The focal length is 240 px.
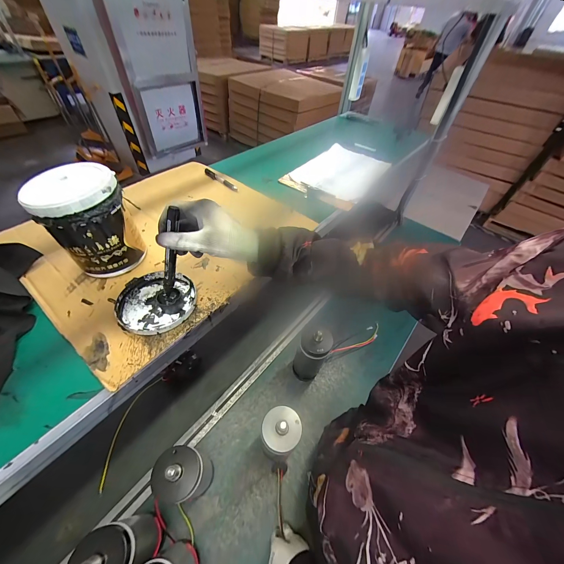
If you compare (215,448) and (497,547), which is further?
(215,448)

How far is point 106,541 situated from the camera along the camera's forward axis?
368mm

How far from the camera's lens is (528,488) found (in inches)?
6.43

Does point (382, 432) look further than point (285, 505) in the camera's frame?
No

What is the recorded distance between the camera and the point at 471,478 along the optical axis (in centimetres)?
20.2

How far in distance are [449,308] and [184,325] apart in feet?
1.189

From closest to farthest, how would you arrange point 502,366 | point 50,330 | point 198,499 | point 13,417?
1. point 502,366
2. point 13,417
3. point 50,330
4. point 198,499

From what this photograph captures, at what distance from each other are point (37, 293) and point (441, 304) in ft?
2.009

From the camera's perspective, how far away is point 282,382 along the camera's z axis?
2.391 feet

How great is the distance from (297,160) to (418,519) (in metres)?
0.946

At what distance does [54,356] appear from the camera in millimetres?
348

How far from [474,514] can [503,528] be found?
0.77 inches

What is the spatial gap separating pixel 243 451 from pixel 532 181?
2.578 meters

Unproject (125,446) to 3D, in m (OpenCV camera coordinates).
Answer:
(-0.390, 0.409, 0.604)

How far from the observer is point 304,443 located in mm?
635

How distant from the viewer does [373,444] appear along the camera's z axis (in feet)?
0.990

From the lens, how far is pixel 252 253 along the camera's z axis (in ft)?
1.116

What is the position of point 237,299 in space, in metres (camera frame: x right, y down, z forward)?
(-0.082, 0.032, 0.450)

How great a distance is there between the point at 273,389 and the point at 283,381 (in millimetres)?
39

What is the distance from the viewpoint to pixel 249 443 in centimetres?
62.1

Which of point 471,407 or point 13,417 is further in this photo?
point 13,417

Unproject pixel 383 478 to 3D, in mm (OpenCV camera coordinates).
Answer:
(104, 200, 248)

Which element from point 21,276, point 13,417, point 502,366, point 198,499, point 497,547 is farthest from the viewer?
point 198,499
